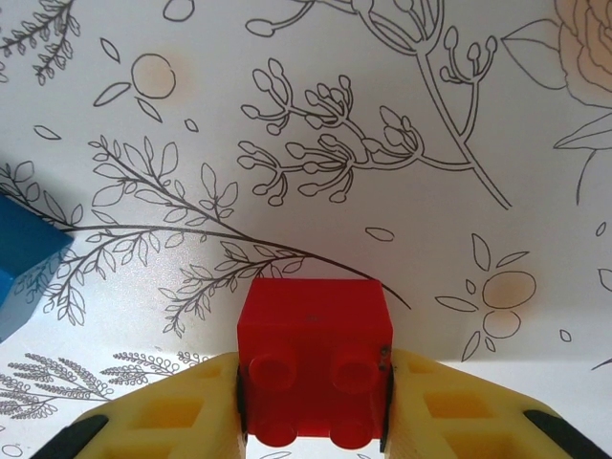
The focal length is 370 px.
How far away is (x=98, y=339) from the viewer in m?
0.10

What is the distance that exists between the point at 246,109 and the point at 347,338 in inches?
2.02

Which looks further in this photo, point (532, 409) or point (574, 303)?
point (574, 303)

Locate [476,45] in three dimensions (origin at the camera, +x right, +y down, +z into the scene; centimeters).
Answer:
(3.2, -3.5, 7.1)

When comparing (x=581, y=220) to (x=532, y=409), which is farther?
(x=581, y=220)

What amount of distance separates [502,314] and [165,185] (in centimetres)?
8.8

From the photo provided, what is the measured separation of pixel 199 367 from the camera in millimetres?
82

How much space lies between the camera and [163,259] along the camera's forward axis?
91mm

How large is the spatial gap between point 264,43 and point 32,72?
0.05 m

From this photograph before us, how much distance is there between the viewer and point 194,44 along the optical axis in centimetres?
7.3

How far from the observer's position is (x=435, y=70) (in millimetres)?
73

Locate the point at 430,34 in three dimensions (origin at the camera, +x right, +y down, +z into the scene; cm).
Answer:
(2.3, -3.7, 7.1)

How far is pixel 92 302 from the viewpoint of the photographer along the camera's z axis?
0.10 meters

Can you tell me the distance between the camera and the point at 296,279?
9.1 centimetres

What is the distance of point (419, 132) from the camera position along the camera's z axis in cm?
7.8

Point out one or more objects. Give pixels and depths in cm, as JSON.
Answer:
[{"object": "red brick", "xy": [314, 335], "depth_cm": 7.6}]

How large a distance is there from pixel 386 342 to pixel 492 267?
1.34 inches
